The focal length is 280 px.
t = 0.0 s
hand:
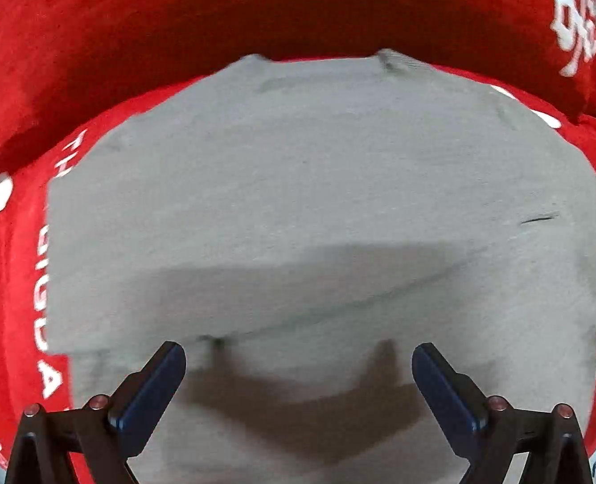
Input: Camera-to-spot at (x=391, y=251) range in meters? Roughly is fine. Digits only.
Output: 0.14
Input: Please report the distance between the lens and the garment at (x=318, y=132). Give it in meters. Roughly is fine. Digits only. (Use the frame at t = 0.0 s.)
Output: 0.17
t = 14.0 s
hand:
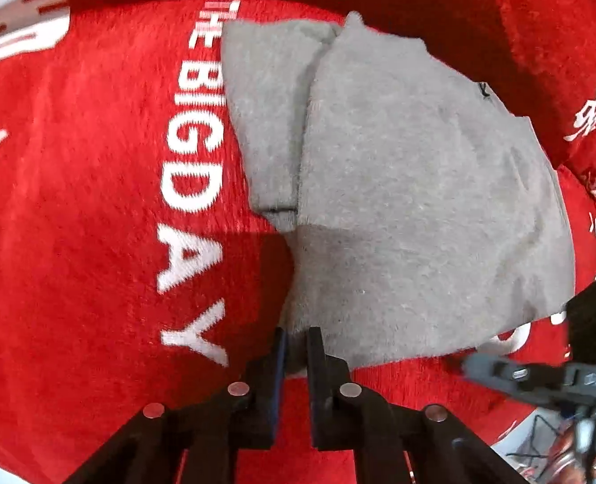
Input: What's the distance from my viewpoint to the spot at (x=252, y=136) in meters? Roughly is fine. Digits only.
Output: 0.14
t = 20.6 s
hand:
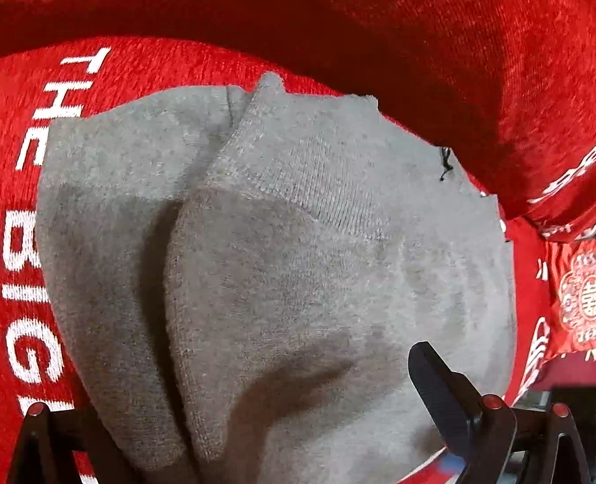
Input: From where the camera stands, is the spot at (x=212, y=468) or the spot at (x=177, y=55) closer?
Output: spot at (x=212, y=468)
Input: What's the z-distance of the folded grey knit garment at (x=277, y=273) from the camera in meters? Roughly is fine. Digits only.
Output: 0.12
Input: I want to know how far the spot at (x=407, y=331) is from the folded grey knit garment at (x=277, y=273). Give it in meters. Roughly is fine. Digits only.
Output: 0.09
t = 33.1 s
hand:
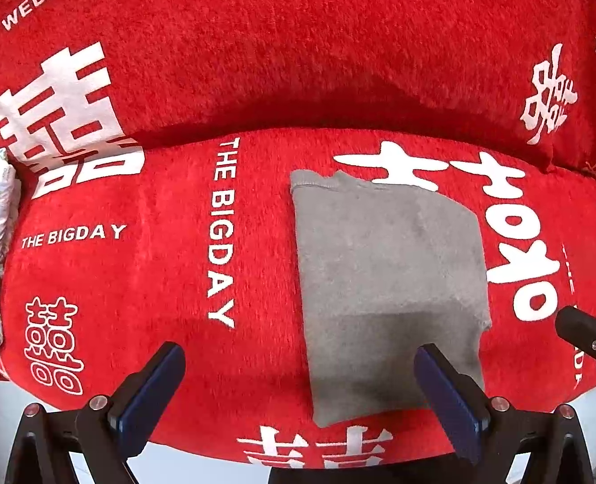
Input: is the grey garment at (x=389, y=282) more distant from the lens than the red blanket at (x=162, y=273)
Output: No.
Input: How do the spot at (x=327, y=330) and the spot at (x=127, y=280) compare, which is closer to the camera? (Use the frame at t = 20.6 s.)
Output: spot at (x=127, y=280)
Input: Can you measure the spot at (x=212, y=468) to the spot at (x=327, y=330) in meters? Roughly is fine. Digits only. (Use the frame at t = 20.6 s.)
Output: 0.08
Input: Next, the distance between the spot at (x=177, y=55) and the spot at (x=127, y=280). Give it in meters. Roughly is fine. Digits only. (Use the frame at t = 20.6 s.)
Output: 0.13
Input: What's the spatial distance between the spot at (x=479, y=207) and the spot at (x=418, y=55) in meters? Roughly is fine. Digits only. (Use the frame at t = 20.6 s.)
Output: 0.19
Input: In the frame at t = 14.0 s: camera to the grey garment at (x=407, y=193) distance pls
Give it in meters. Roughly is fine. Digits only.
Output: 0.15
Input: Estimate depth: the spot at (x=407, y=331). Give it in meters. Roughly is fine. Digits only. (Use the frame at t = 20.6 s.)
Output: 0.15
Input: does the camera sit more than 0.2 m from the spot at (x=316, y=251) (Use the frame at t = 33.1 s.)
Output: Yes.
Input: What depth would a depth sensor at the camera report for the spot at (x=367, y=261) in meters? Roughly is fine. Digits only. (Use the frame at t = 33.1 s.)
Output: 0.30
